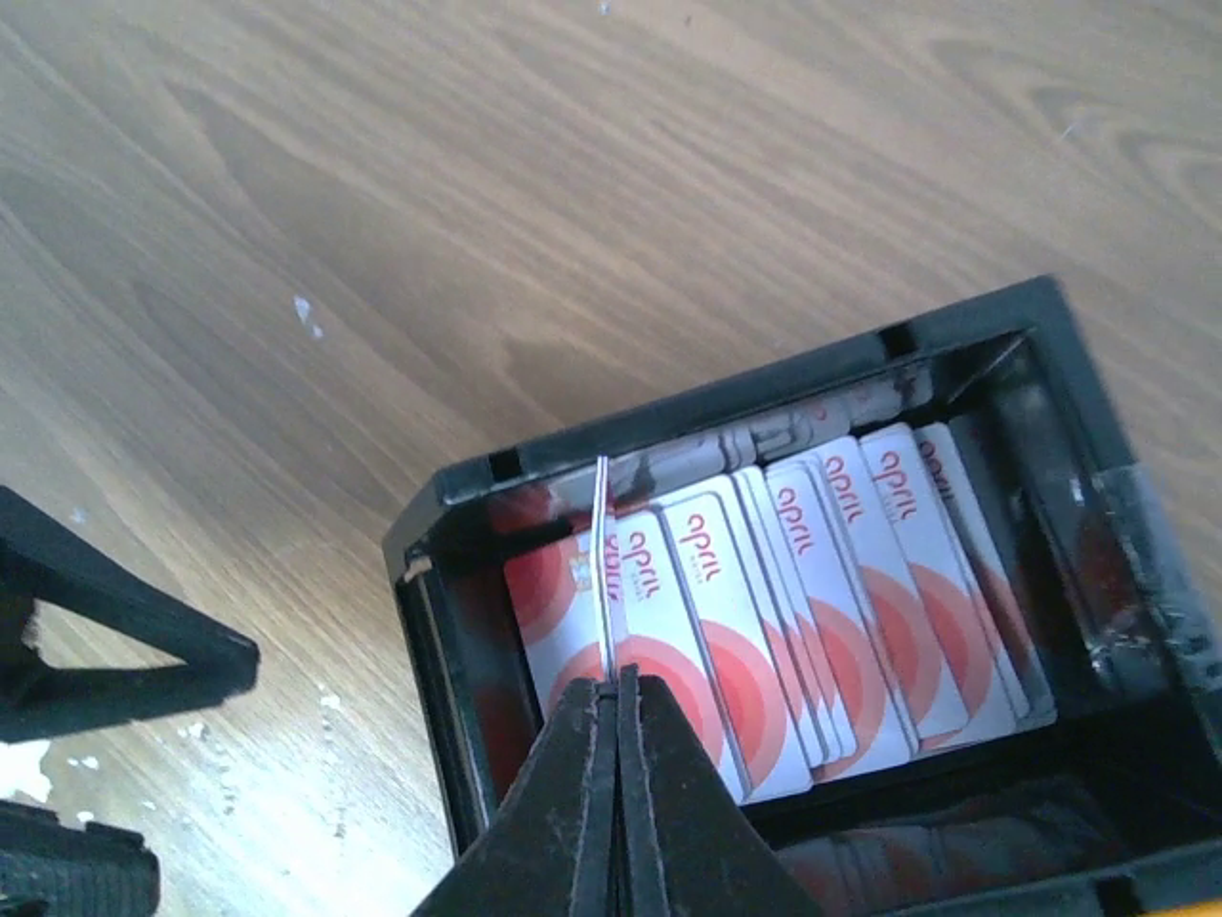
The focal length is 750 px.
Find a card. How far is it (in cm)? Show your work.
Location: (892, 457)
Endpoints: (905, 424), (971, 742)
Size in the image = √((971 − 905)² + (742 − 424)²) = 325 px
Physical size ≈ 8.8 cm
Distance from the camera = focal length × physical size ÷ size in the image = 750 × 8.8 ÷ 325 = 20.3 cm
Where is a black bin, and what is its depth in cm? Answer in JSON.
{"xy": [1114, 788], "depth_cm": 18.0}
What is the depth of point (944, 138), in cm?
24.3
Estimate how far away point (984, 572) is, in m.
0.209
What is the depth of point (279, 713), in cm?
25.0
